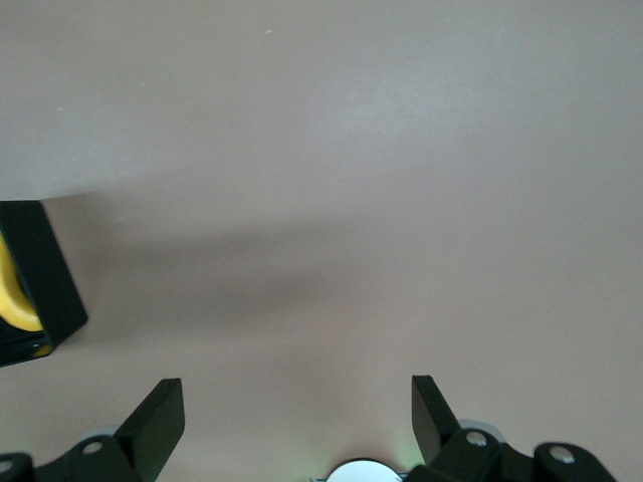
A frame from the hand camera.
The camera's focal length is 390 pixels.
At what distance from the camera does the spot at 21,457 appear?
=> The depth is 10 centimetres.
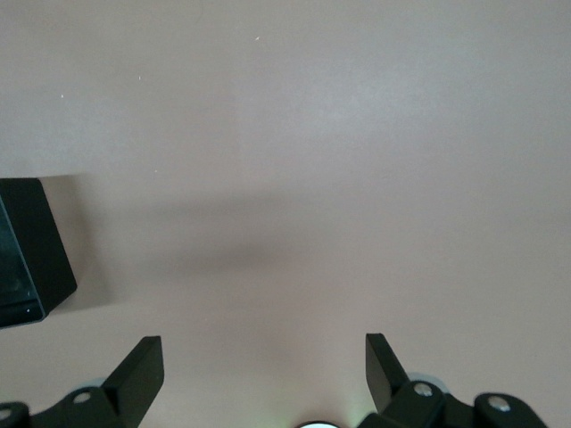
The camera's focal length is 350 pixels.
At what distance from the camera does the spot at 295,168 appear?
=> The depth is 60 centimetres.
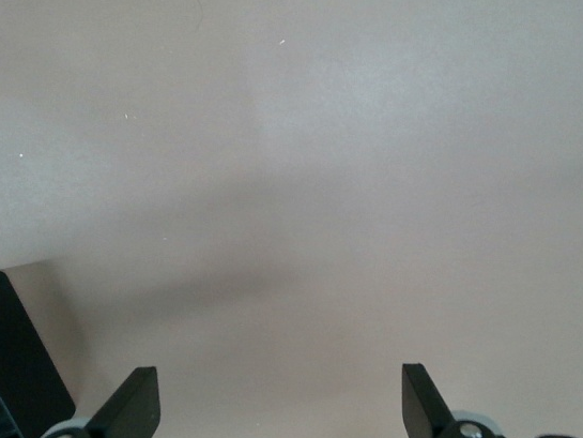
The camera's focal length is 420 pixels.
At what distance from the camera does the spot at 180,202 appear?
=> The depth is 53 centimetres.
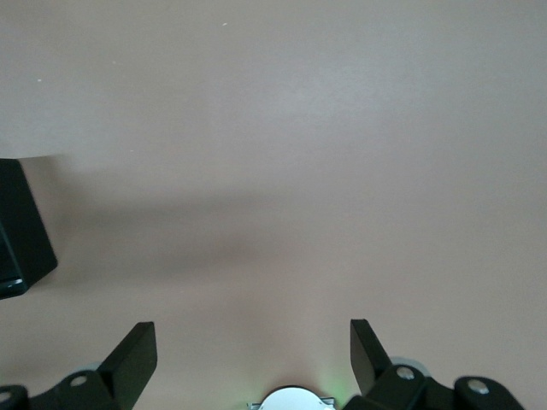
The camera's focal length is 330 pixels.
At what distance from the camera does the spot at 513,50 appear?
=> The depth is 57 centimetres.
